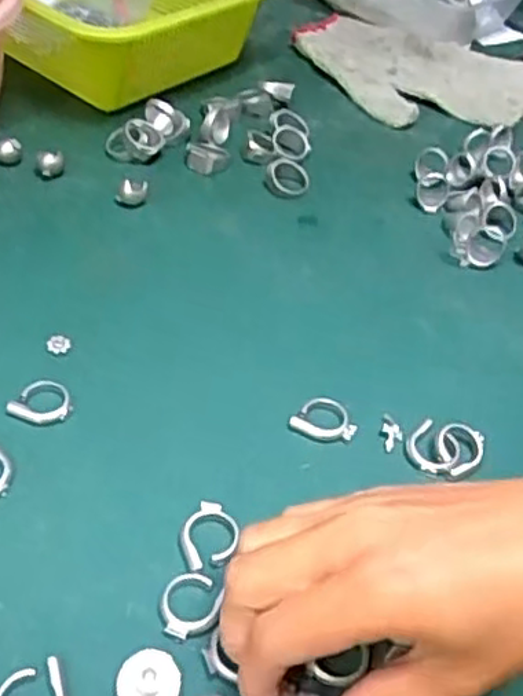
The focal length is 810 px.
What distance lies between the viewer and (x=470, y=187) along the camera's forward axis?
51.0 cm

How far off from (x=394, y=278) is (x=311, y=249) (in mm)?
52

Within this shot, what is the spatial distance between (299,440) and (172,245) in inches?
6.13

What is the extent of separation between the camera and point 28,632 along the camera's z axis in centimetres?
29.1

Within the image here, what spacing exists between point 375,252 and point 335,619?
275 mm

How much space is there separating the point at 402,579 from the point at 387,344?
19.5 cm

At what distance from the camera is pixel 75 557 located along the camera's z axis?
0.32 meters

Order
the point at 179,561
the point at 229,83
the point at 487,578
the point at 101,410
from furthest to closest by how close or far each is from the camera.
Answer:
the point at 229,83, the point at 101,410, the point at 179,561, the point at 487,578

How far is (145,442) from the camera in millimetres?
360

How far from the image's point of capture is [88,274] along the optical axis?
43.5cm

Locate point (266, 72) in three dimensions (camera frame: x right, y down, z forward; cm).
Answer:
(0.4, -21.8, 63.0)

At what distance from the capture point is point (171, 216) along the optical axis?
0.48 m

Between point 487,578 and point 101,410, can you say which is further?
point 101,410

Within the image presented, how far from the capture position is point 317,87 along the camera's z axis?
61.0 centimetres

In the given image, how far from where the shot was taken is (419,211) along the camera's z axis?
510 mm

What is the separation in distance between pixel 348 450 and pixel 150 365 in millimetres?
105

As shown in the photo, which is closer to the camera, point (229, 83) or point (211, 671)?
point (211, 671)

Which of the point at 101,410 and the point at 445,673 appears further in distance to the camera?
the point at 101,410

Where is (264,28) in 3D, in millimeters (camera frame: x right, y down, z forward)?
(3, -285, 706)

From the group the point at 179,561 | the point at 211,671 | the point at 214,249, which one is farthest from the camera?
the point at 214,249

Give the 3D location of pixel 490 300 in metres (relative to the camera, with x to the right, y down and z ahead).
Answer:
(0.126, -0.026, 0.449)

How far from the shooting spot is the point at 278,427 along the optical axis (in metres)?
0.37

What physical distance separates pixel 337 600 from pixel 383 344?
0.645 ft
